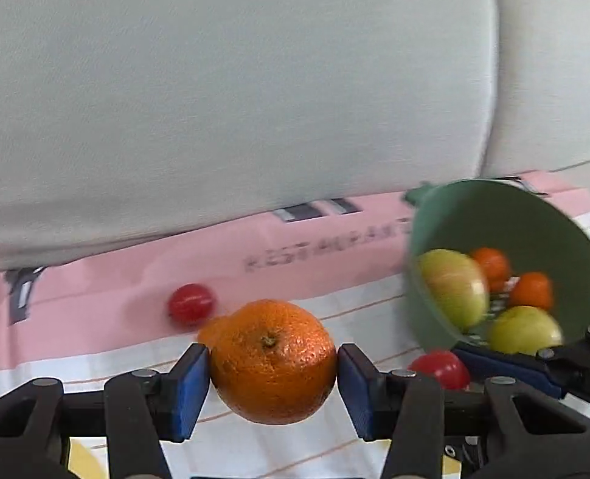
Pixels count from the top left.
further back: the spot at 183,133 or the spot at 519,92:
spot at 519,92
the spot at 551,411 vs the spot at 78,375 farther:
spot at 78,375
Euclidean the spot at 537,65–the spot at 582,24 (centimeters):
14.4
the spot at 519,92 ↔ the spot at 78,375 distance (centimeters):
58.1
